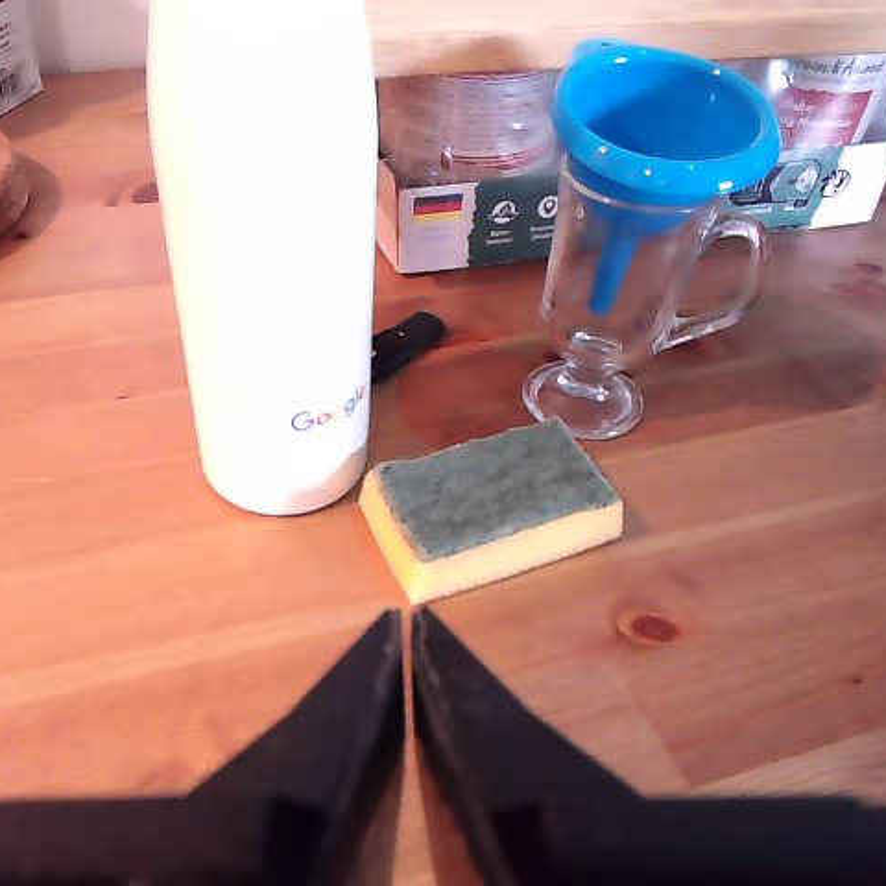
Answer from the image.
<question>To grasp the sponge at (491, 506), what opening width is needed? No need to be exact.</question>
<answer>about 6 centimetres</answer>
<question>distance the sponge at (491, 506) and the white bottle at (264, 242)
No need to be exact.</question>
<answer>about 12 centimetres</answer>
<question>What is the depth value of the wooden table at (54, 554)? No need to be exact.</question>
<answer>about 31 centimetres</answer>
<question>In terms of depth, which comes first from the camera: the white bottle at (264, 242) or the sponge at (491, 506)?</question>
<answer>the white bottle</answer>
